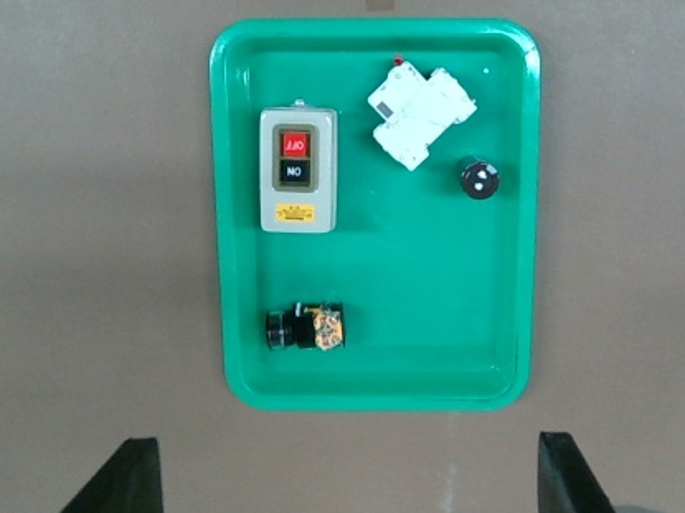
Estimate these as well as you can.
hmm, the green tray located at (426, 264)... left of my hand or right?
Right
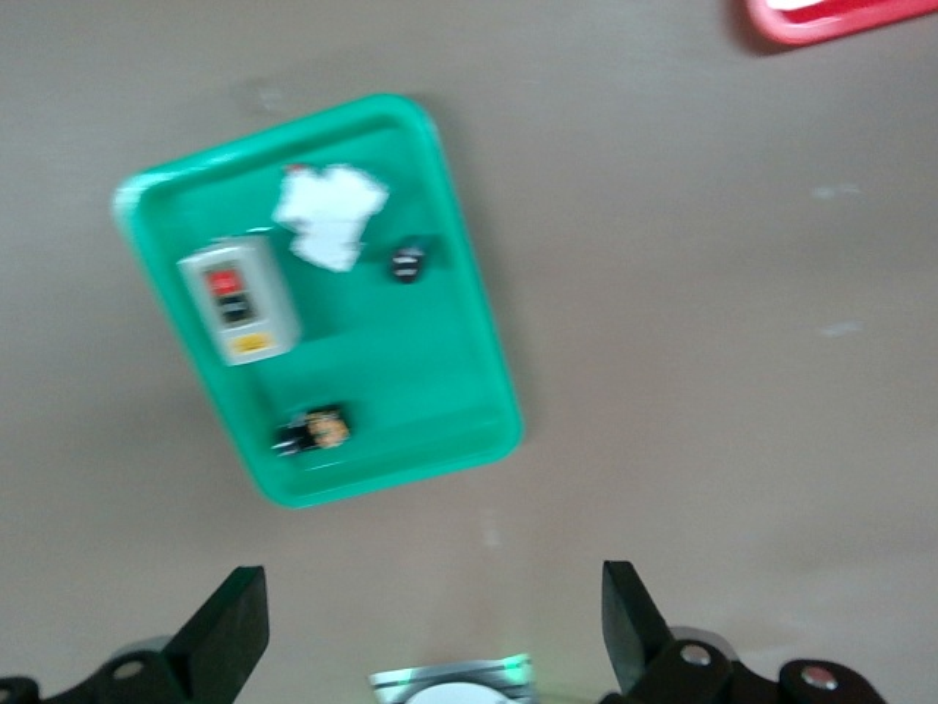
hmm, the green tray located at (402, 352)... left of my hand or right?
Left
